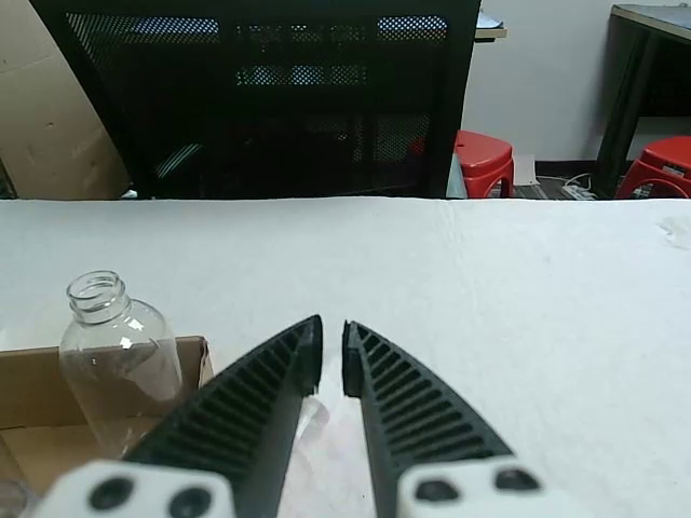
### Could you check if the spot at [79, 390] is closer to the camera than 5.5 inches? Reply YES or NO.
NO.

### Would the spot at [468, 92] be more than 60 inches from the camera in this shot? Reply YES or NO.
YES.

### Any idea how far the spot at [79, 390] is from the spot at [468, 92]? Roughly is fine.
86 inches.

